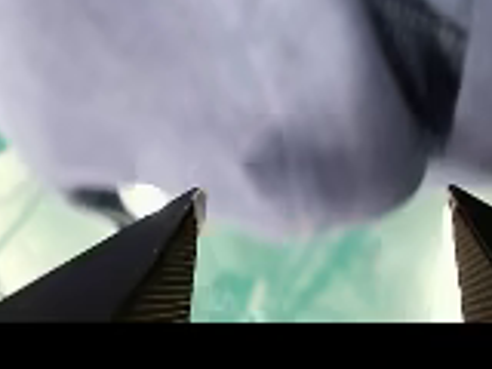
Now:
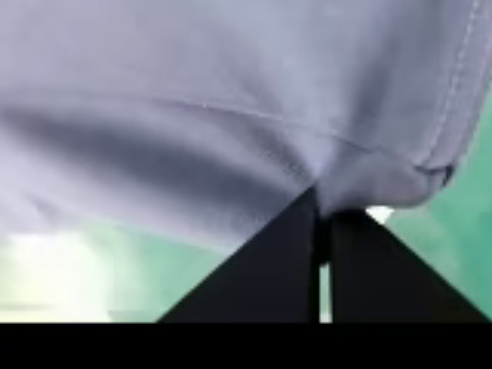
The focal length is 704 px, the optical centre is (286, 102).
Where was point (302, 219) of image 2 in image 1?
on the gripper
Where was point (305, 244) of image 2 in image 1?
on the gripper
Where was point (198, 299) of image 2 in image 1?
on the gripper
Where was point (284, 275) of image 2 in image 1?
on the gripper
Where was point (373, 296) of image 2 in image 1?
on the gripper
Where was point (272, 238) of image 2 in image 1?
on the gripper
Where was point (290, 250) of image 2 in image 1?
on the gripper
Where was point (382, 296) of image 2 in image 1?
on the gripper
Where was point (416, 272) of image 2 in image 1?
on the gripper
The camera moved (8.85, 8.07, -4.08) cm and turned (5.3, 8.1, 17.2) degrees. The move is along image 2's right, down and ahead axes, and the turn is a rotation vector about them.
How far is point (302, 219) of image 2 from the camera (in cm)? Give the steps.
In image 1: it moves with the camera, so can't triangulate
Depth ≈ 14.5 cm
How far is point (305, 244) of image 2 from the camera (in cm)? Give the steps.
In image 1: it moves with the camera, so can't triangulate
Depth ≈ 13.2 cm
